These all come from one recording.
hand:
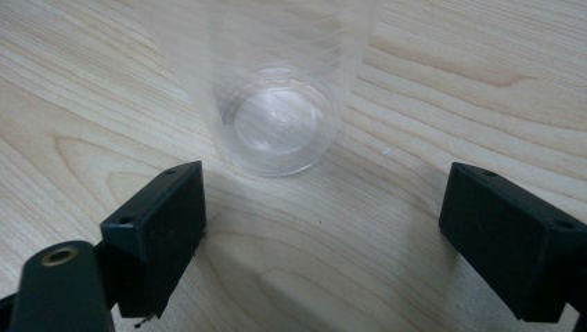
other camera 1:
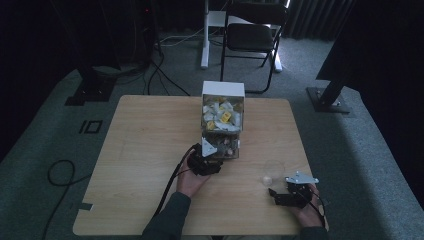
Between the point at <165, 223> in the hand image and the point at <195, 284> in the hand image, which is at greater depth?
The point at <195, 284> in the hand image.

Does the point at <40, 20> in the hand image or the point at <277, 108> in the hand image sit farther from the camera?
The point at <40, 20> in the hand image.

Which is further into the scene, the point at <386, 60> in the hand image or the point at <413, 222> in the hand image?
The point at <386, 60> in the hand image.

